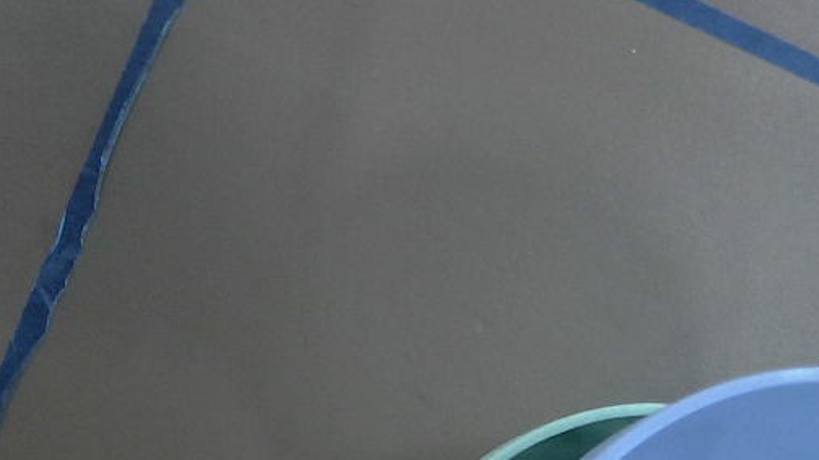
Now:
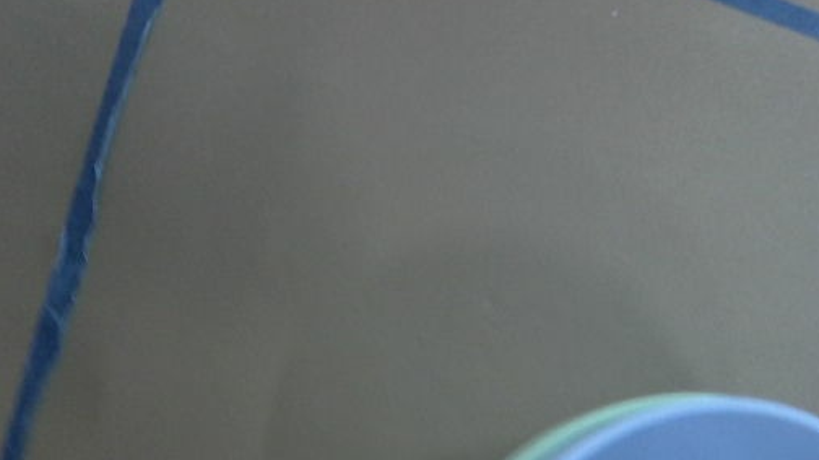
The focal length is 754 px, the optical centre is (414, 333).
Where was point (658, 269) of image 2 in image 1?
[654, 310]
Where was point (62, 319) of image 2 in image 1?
[52, 300]
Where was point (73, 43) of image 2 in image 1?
[94, 33]
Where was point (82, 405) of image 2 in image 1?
[62, 389]
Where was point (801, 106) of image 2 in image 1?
[816, 160]
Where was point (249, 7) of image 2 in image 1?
[269, 13]
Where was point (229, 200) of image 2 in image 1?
[229, 201]
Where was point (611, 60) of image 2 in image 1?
[625, 97]
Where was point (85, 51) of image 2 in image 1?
[104, 42]
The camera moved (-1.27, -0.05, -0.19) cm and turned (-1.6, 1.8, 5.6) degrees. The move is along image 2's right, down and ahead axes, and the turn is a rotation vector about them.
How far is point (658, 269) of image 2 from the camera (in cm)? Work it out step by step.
Same point in image 1: (654, 310)
Lens distortion: small
Corrected for the turn = (654, 310) rotated by (1.6, -1.8, -5.6) degrees = (624, 267)
Disparity in x = 624 − 658 = -34 px
Pixels from centre = 624 − 414 = 210 px
Depth = (focal length × move right − pixels from centre × move ahead) / disparity = (754 × (-1.27) − 210 × (-0.19)) / (-34) = (-957.58 − (-39.9)) / (-34) = -917.68 / (-34) = 27.0 cm
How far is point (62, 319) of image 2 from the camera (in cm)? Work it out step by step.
Same point in image 1: (52, 300)
Lens distortion: small
Corrected for the turn = (52, 300) rotated by (1.6, -1.8, -5.6) degrees = (19, 315)
Disparity in x = 19 − 62 = -43 px
Pixels from centre = 19 − 414 = -395 px
Depth = (focal length × move right − pixels from centre × move ahead) / disparity = (754 × (-1.27) − (-395) × (-0.19)) / (-43) = (-957.58 − 75.05) / (-43) = -1032.63 / (-43) = 24.0 cm
